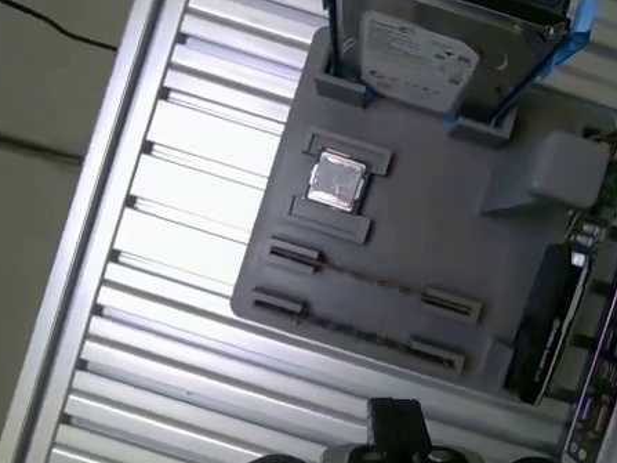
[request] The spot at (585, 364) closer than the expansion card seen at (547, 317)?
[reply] No.
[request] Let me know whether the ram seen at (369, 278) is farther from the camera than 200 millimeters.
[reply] Yes.
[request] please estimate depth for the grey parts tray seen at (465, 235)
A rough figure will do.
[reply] 36 centimeters.
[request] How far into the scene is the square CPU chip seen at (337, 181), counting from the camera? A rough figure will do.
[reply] 36 centimeters.
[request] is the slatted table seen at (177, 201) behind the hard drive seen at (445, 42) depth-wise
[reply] Yes.
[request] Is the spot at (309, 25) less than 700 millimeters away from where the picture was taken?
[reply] Yes.
